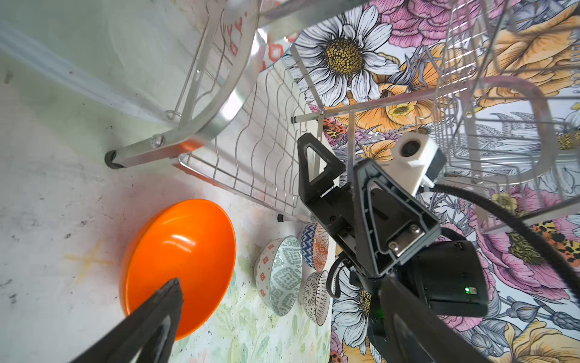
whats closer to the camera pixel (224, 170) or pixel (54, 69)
Pixel (54, 69), I think.
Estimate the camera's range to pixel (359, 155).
It's about 89.8 centimetres away.
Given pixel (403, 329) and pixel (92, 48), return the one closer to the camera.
That's pixel (403, 329).
